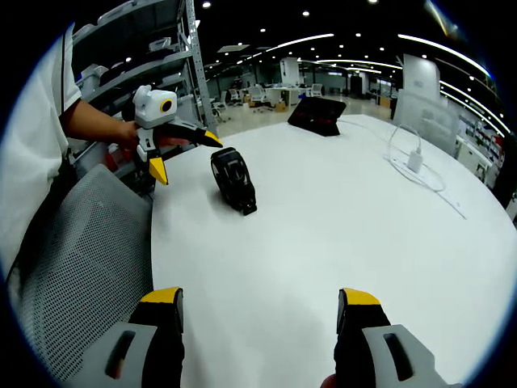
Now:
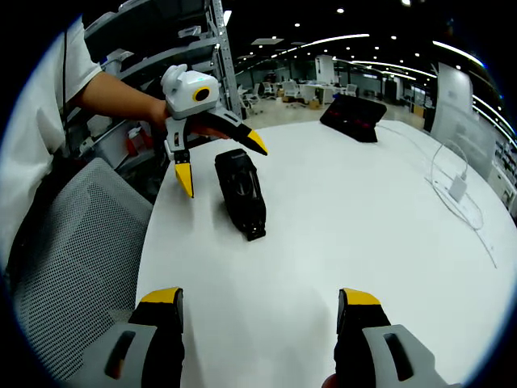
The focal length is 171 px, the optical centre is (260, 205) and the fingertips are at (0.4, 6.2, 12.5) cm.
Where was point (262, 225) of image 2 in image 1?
[253, 202]
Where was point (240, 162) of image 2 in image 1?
[233, 156]
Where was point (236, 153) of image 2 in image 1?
[226, 148]
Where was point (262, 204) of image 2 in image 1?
[252, 187]
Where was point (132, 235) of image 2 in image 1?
[137, 233]
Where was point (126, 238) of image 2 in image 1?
[132, 235]
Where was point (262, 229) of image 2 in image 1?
[254, 205]
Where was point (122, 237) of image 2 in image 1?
[128, 235]
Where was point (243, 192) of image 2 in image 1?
[238, 177]
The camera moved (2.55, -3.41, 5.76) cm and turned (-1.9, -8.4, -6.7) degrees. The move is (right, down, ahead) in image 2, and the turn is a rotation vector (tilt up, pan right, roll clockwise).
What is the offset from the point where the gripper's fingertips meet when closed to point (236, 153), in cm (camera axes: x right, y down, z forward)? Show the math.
Match in image 1: (226, 148)
Lens distortion: small
Without the rotation = (226, 148) rotated by (1.9, 8.4, 6.7) degrees = (258, 140)
Disparity in x = 258 - 236 = 22 px
Pixels from centre = 258 - 260 = -2 px
Depth = (focal length * move right - pixels from centre * move ahead) / disparity = (171 * 2.55 - (-2) * 5.76) / 22 = (436.05 - (-11.52)) / 22 = 447.57 / 22 = 20.3 cm
Right of the camera ~ -3.0 cm
Down from the camera ~ -6.4 cm
From the fingertips = (right, down, depth) - fingertips = (-3.0, -6.4, 20.3) - (0.4, 6.2, 12.5) = (-3.4, -12.6, 7.8) cm
Between the fingers? no
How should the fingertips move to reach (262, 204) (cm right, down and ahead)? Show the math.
Match in image 1: (252, 187)
Lens distortion: small
Without the rotation = (252, 187) rotated by (1.9, 8.4, 6.7) degrees = (280, 182)
Disparity in y = 182 - 204 = -22 px
Pixels from centre = 182 - 205 = -23 px
Depth = (focal length * move down - pixels from centre * move ahead) / disparity = (171 * (-3.41) - (-23) * 5.76) / (-22) = (-583.11 - (-132.48)) / (-22) = -450.63 / (-22) = 20.5 cm
Right of the camera = (x - centre x) * depth / focal length = (262 - 260) * 20.5 / 171 = 0.2 cm
Down from the camera = (y - centre y) * depth / focal length = (204 - 205) * 20.5 / 171 = -0.1 cm
From the fingertips = (right, down, depth) - fingertips = (0.2, -0.1, 20.5) - (0.4, 6.2, 12.5) = (-0.2, -6.3, 8.0) cm
Between the fingers? no
